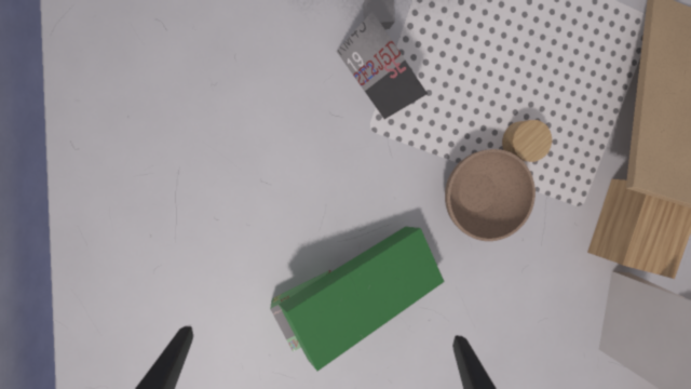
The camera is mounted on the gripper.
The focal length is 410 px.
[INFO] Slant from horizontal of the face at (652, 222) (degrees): 0
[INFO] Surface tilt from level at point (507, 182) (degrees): 41
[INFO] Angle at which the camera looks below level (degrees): 81
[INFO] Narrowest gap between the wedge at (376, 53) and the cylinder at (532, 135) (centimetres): 11
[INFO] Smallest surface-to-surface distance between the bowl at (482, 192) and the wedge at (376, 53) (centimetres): 8
